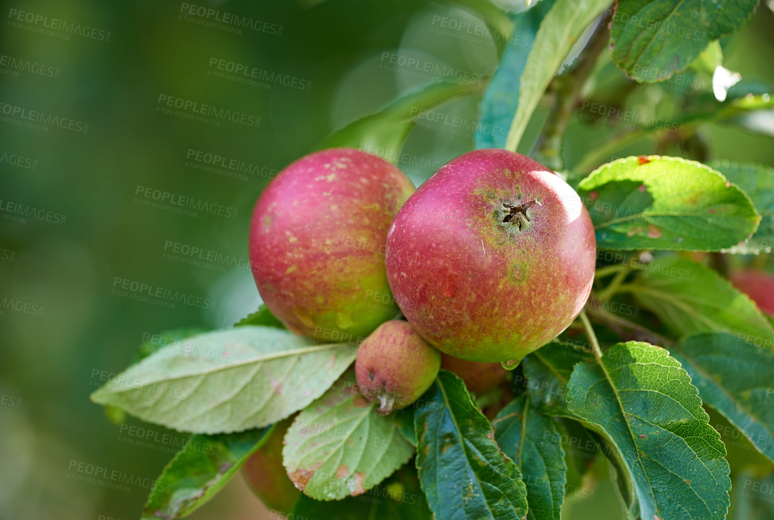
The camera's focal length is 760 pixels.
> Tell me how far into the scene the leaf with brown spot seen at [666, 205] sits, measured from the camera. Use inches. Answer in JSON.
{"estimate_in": 10.2}
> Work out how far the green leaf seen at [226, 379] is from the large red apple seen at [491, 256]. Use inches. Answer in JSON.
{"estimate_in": 4.9}
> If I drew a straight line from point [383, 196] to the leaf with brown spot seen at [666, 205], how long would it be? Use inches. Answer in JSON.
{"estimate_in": 3.9}
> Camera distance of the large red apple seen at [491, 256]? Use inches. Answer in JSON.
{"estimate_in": 8.9}
